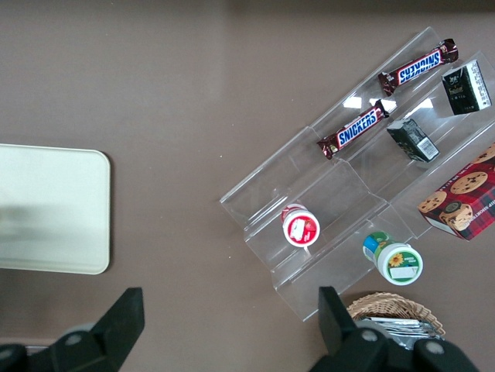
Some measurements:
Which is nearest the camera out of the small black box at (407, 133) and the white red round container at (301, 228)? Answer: The white red round container.
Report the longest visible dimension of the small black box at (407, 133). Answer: About 9 cm.
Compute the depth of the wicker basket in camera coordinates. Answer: About 59 cm.
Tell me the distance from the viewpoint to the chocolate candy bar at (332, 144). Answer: About 53 cm.
